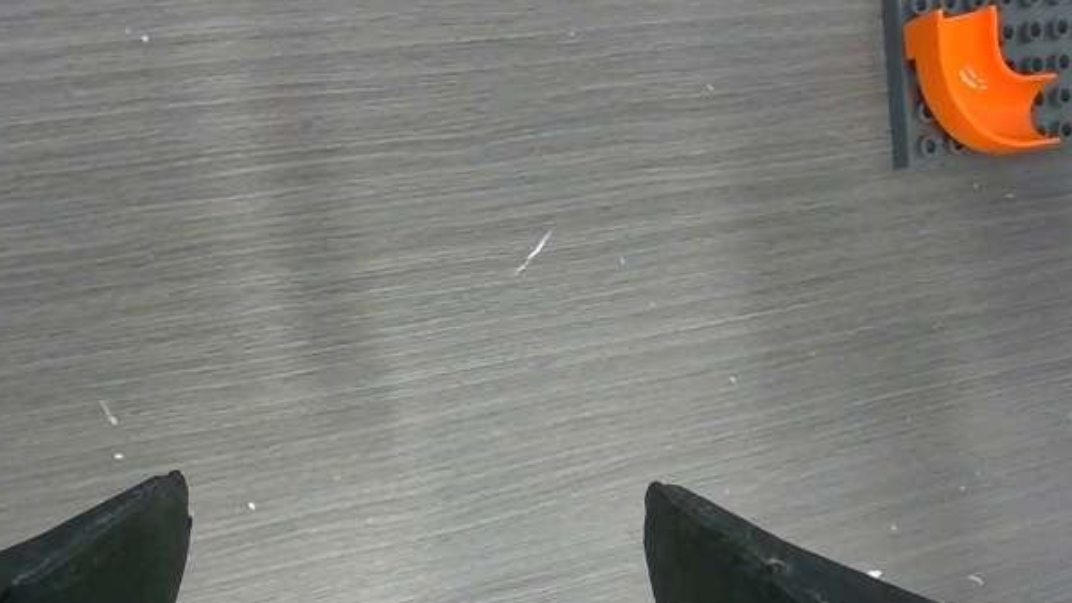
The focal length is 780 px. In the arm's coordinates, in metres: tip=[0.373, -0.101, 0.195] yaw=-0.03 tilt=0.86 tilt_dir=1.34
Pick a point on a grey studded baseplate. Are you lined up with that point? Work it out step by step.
Grey studded baseplate: at (1058, 22)
Where the gripper would land if it went straight down: (323, 434)
Error right in the image ≈ 0.357 m
Error up in the image ≈ 0.197 m
Image right, in the arm's axes = (cos(yaw), sin(yaw)) = (cos(-0.03), sin(-0.03)) = (1.000, -0.030)
Image up, in the arm's axes = (-sin(yaw), cos(yaw)) = (0.030, 1.000)
Move = error right × image right + error up × image up = 0.357 × (1.000, -0.030) + 0.197 × (0.030, 1.000) = (0.363, 0.186) m
New position = tip + move = (0.373, -0.101) + (0.363, 0.186) = (0.736, 0.085) m
Length of the move = √(0.363² + 0.186²) = 0.408 m
Lined up (within 0.02 m)? 0.408 ≥ 0.02, so no
